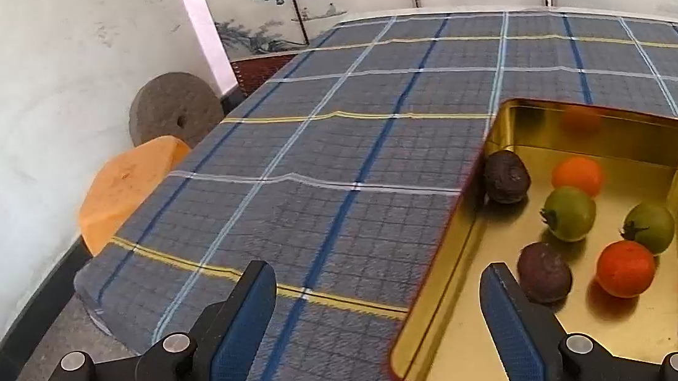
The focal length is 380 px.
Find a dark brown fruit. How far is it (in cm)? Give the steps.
Pixel: (506, 176)
Edges: (503, 150), (510, 203)
Apparent span = √((510 − 503)² + (203 − 150)²) = 53 px
Physical span ≈ 3.9 cm
Depth = focal length × physical span ÷ apparent span = 380 × 3.9 ÷ 53 = 28.0 cm
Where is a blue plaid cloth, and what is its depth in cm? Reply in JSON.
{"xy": [334, 176], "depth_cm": 34.2}
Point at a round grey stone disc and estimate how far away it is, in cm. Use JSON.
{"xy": [176, 104], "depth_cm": 147.3}
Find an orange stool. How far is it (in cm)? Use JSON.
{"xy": [121, 185], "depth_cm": 74.0}
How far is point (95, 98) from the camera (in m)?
1.19
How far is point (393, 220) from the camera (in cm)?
28.6
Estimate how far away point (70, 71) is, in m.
1.07
